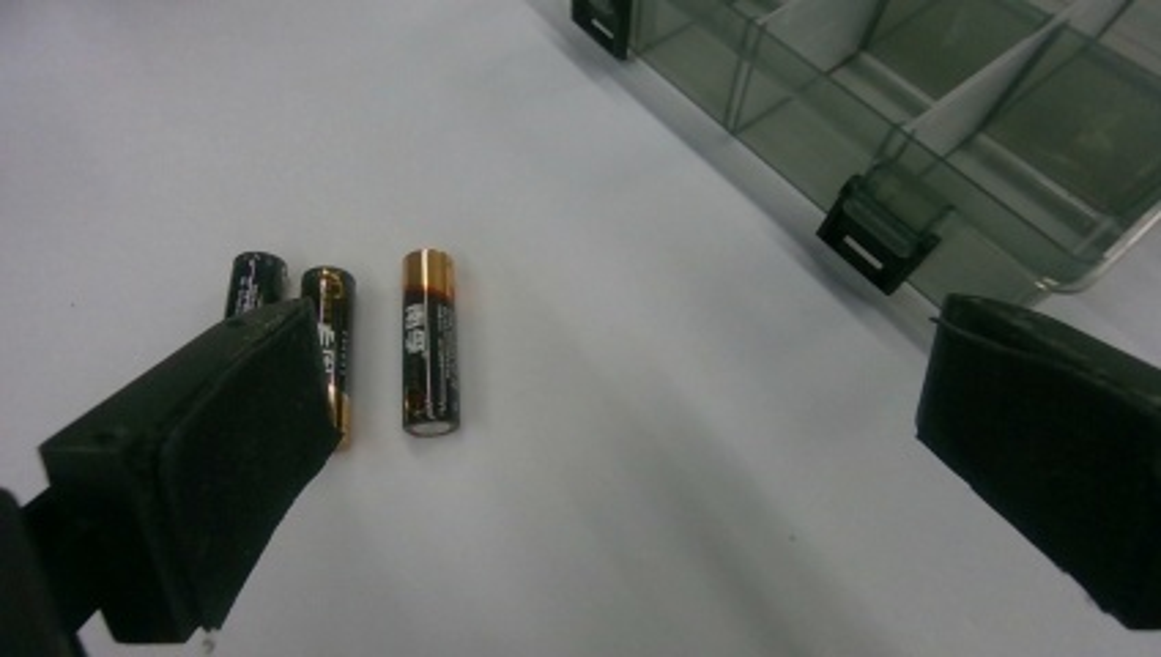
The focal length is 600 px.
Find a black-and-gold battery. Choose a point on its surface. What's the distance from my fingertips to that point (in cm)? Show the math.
Where the fingertips would meet: pixel (626, 363), depth ~ 11.2 cm
Black-and-gold battery: pixel (428, 269), depth ~ 15.9 cm
Forward = object depth - fingertip depth = 15.9 - 11.2 = 4.7 cm
Right of the fingertips ~ -4.9 cm
Down from the fingertips ~ -2.2 cm
Straight-line distance = sqrt(forward**2 + right**2 + down**2) = sqrt(4.7**2 + (-4.9)**2 + (-2.2)**2) = 7.1 cm
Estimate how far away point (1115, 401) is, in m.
0.061
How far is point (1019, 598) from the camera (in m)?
0.131
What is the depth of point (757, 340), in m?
0.161
